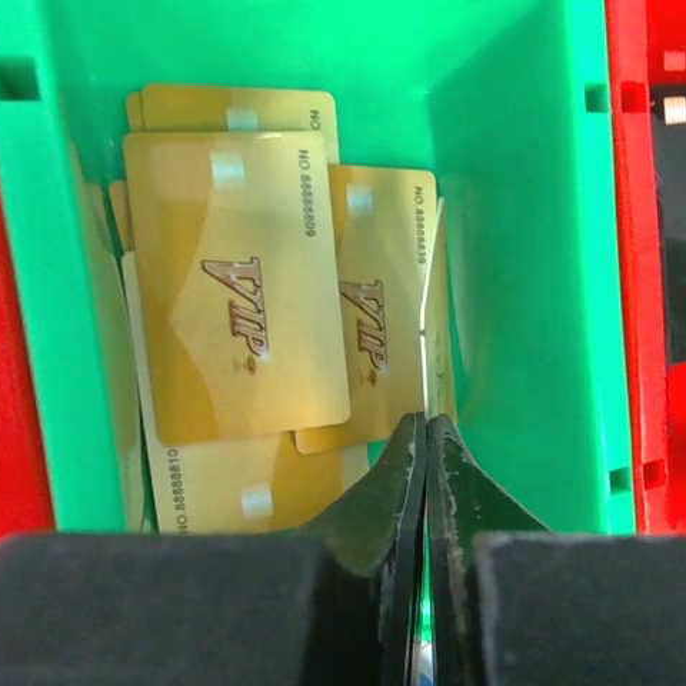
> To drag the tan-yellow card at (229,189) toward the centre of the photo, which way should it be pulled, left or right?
right
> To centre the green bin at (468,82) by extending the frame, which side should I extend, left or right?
right
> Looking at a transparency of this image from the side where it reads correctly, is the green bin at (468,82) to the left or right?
right
